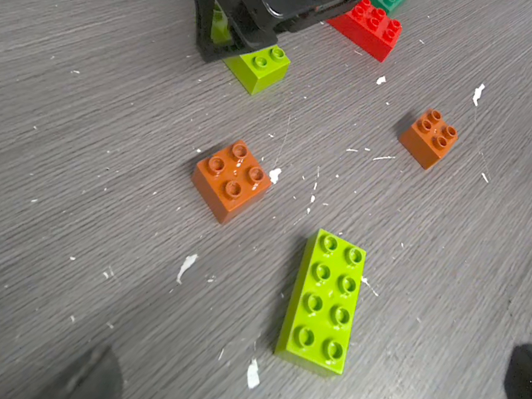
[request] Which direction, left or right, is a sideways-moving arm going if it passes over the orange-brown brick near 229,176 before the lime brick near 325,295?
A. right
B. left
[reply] A.
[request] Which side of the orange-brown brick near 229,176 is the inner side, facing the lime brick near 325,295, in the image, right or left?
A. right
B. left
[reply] A.
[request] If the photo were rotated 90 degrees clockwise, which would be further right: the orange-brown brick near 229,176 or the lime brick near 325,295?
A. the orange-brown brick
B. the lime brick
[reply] A.
